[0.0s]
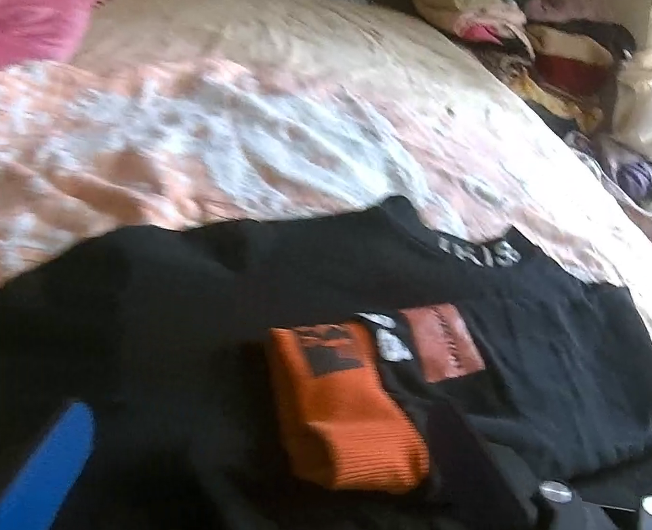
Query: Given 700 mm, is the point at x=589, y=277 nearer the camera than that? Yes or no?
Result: yes
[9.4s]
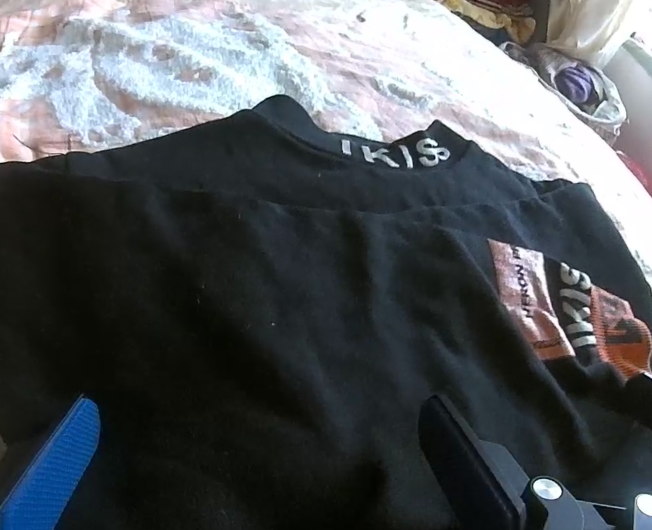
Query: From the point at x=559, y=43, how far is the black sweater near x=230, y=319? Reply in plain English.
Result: About 1812 mm, straight-line.
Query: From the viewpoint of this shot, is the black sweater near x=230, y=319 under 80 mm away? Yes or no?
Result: no
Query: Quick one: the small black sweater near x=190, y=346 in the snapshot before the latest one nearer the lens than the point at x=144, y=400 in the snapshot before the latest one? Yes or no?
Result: no
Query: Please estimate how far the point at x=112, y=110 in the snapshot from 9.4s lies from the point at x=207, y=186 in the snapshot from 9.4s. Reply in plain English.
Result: It comes to 111 mm.
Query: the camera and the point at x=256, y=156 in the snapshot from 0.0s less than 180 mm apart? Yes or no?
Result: no
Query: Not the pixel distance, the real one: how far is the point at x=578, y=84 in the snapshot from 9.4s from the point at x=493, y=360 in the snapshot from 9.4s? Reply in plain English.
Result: Roughly 1534 mm in a straight line.
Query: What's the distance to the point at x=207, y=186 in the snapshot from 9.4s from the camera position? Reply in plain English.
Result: Around 176 mm.
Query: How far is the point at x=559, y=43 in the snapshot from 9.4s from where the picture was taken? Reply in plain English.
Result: I'd say 1326 mm.
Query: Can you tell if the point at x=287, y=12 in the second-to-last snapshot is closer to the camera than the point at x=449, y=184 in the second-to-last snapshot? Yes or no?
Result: no
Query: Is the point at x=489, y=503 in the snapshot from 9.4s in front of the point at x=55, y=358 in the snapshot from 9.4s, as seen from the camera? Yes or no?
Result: yes
